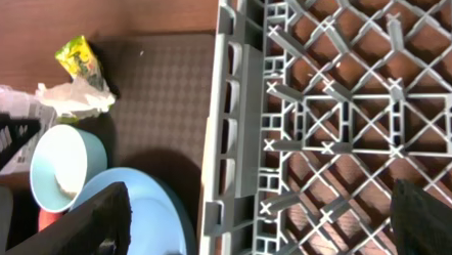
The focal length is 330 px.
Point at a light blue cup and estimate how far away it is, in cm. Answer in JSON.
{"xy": [70, 151], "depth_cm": 49.7}
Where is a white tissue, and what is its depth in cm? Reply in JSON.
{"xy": [77, 99], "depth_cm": 47.3}
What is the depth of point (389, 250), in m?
0.311
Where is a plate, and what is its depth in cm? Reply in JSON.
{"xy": [161, 226], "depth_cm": 42.4}
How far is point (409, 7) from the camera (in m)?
0.339
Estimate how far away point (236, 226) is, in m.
0.336
